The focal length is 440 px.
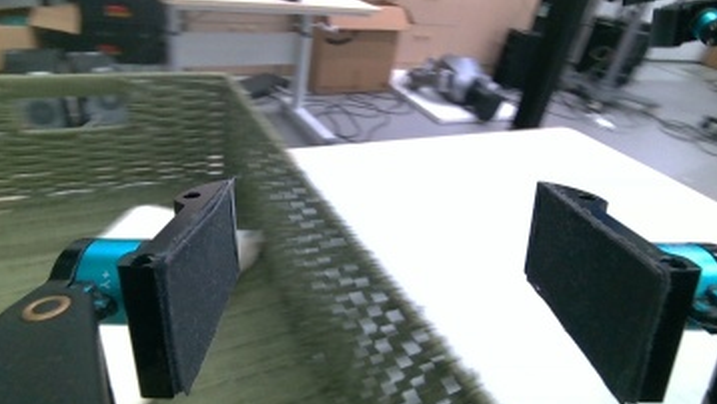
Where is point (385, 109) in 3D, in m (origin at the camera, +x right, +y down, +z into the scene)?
(0.157, -0.552, 2.566)

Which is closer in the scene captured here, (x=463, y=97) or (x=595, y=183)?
(x=595, y=183)

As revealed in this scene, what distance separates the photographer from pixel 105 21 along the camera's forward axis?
7.734 feet

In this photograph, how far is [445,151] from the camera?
63.3 centimetres

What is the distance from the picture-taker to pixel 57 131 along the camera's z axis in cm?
35.9

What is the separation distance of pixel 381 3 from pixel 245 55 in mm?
1129

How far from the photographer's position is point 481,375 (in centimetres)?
31.8

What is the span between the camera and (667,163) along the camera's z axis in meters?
2.544

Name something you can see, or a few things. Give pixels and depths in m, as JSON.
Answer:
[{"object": "towel", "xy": [141, 223], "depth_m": 0.337}]

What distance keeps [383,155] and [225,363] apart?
14.54 inches

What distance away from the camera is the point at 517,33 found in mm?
3134

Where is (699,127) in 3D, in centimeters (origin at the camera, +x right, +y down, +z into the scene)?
(247.2, -54.7, 321.4)

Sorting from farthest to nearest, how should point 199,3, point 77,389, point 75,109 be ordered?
point 75,109 > point 199,3 > point 77,389

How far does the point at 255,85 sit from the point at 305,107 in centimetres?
31.7

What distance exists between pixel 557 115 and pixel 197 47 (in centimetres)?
234.9

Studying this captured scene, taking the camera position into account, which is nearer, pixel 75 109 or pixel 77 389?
pixel 77 389

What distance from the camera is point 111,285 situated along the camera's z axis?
0.073 m

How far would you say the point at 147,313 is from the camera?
66 millimetres
